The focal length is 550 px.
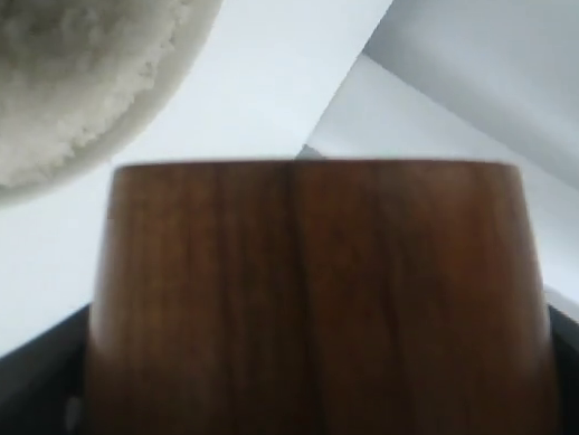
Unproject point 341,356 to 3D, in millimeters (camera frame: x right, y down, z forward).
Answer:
(7, 17, 70)

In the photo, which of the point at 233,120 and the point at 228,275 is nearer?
the point at 228,275

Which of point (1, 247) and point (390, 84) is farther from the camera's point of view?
point (390, 84)

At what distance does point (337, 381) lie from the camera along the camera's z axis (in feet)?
0.228

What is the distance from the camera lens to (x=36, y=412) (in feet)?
0.264

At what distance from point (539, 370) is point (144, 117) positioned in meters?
0.142

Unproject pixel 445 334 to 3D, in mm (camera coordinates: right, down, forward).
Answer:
(21, 15, 73)

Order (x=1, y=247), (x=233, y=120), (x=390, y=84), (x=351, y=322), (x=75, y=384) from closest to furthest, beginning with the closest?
(x=351, y=322) < (x=75, y=384) < (x=1, y=247) < (x=233, y=120) < (x=390, y=84)

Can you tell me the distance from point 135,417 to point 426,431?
3.7 cm

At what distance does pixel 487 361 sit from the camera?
0.074 m

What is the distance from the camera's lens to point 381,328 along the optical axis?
0.071 meters

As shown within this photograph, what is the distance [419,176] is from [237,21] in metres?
0.215

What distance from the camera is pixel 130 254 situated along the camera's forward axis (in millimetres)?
78

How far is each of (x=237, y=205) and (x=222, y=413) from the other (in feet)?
0.086

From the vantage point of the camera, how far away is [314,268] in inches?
2.83

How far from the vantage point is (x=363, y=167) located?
7.5 centimetres

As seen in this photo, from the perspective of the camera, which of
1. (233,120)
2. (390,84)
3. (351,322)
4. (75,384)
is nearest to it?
(351,322)

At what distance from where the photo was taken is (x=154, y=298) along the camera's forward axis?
7.5 centimetres

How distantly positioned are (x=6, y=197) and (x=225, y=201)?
0.107 metres

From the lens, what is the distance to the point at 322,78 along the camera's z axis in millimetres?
379

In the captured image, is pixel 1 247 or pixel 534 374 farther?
pixel 1 247

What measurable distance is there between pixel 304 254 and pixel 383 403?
0.82 inches

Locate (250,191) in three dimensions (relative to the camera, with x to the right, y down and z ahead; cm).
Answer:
(-0.5, -0.3, 7.4)
